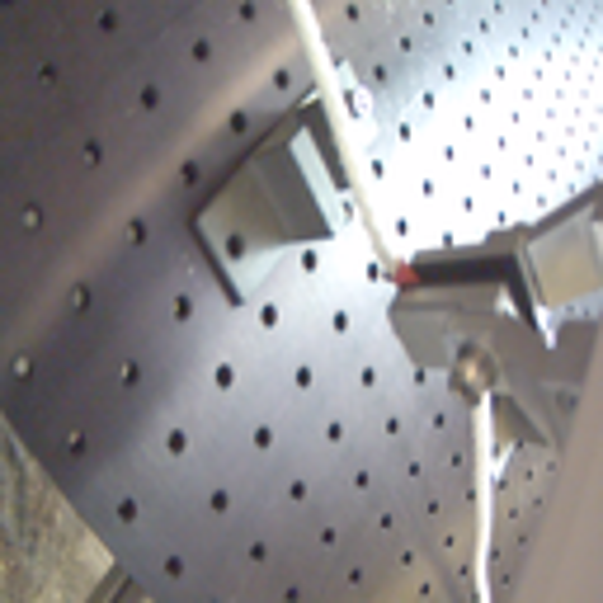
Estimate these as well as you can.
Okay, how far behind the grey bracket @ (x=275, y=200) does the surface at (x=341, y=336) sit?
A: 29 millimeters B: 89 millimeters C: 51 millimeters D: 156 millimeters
A
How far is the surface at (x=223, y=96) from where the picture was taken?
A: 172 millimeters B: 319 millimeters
A
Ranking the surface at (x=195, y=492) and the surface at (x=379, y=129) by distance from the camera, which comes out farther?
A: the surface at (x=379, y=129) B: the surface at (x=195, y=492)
A
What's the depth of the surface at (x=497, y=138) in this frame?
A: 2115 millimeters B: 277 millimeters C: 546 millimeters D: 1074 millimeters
B
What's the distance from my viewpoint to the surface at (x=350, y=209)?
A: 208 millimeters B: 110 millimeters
A
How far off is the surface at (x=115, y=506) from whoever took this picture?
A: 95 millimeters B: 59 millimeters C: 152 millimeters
C
